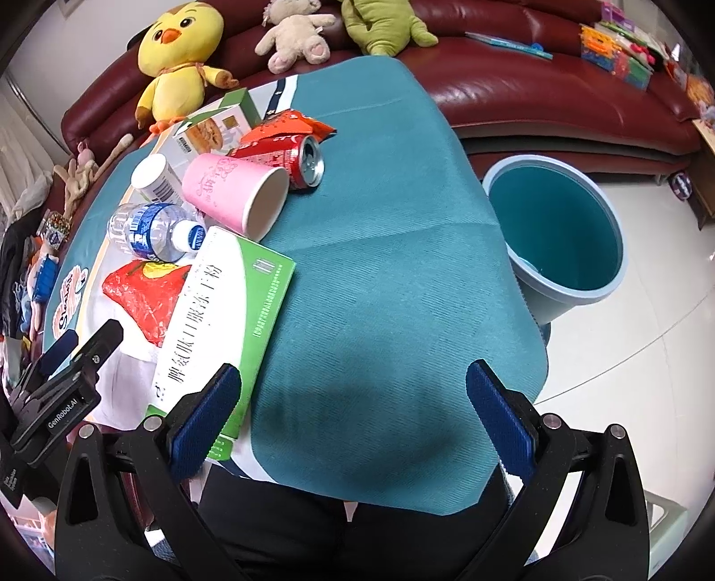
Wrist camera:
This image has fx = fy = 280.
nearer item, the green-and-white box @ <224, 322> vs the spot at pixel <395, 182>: the green-and-white box @ <224, 322>
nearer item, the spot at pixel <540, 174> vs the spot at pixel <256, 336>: the spot at pixel <256, 336>
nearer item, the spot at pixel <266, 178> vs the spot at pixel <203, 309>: the spot at pixel <203, 309>
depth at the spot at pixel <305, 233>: 10 in
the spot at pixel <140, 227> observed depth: 8 in
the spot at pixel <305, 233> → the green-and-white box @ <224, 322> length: 4 in
